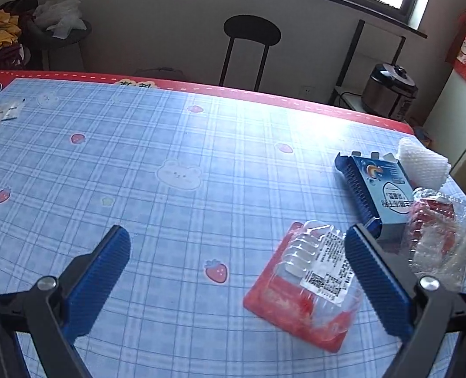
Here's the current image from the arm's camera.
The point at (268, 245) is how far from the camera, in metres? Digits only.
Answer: 0.327
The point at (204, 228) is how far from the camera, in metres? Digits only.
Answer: 0.329
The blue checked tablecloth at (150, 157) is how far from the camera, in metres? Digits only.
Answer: 0.390
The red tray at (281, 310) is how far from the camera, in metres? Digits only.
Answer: 0.269
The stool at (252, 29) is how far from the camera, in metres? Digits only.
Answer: 0.972
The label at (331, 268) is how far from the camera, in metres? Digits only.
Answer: 0.262
